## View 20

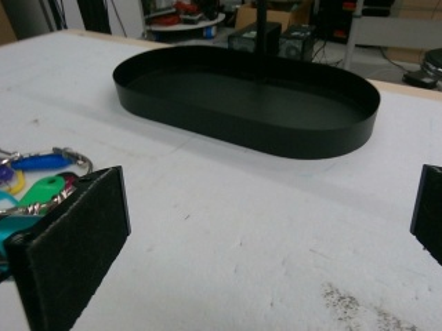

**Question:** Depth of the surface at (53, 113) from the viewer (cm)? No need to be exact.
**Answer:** 34

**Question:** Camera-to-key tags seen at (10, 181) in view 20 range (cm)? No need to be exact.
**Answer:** 24

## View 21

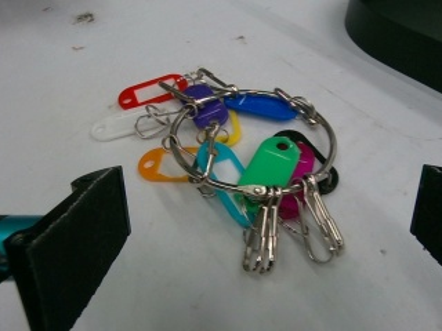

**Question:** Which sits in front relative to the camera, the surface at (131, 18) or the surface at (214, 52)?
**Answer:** surface at (214, 52)

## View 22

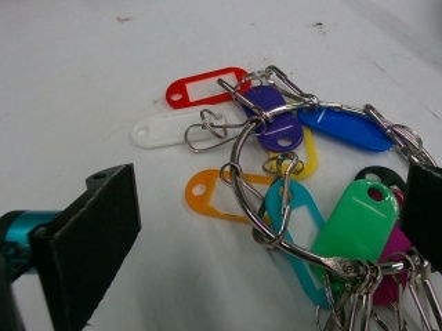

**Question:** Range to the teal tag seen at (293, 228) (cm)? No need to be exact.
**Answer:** 11

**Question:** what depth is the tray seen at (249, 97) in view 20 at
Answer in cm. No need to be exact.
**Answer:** 35

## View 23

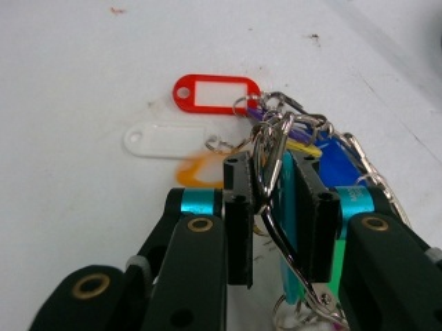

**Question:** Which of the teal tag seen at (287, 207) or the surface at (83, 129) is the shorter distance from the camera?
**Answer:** teal tag seen at (287, 207)

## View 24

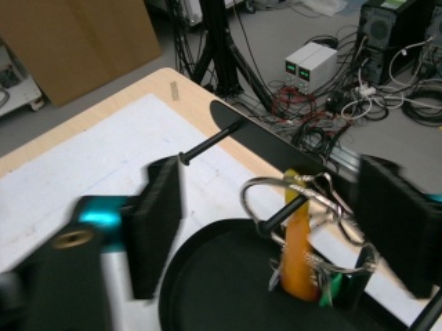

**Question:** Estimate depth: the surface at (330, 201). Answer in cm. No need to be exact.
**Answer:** 14

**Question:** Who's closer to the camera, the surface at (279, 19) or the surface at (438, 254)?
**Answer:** surface at (438, 254)

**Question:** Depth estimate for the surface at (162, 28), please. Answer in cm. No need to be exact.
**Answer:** 224

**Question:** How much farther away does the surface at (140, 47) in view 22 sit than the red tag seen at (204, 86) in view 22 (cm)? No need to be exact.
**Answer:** 3

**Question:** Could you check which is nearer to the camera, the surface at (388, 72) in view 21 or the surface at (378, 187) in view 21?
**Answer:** surface at (378, 187) in view 21

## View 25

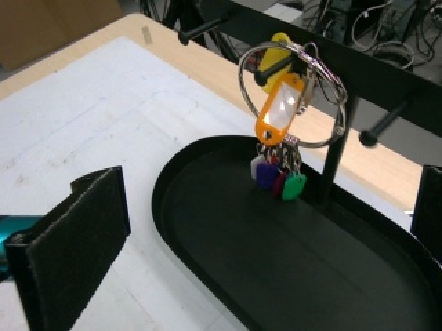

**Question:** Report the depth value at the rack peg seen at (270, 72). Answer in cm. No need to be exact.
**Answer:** 16

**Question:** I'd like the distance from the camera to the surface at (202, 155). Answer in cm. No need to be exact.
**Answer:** 36

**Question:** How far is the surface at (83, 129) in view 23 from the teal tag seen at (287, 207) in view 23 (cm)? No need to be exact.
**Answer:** 12

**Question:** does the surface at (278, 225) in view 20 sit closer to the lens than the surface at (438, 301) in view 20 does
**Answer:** no

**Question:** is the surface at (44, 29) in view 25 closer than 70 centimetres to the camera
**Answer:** no

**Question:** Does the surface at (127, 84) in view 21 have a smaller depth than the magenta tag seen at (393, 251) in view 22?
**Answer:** no

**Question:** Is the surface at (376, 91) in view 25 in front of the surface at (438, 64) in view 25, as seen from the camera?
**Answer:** yes

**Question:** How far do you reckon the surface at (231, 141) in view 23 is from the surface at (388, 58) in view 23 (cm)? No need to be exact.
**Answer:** 12

